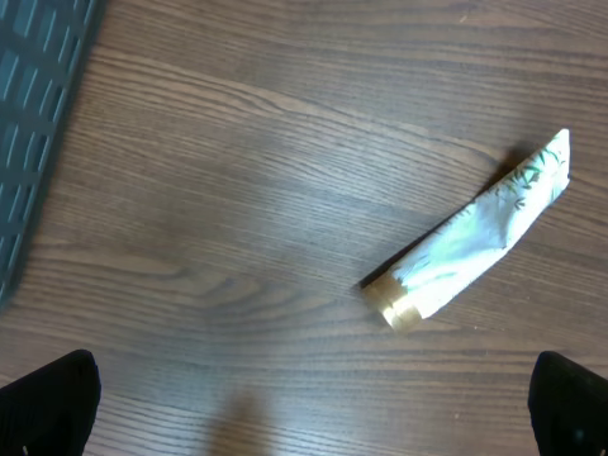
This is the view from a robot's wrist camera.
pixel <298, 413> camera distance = 35.8 cm
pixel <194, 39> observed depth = 33.8 cm
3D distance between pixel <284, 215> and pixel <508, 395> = 26.4 cm
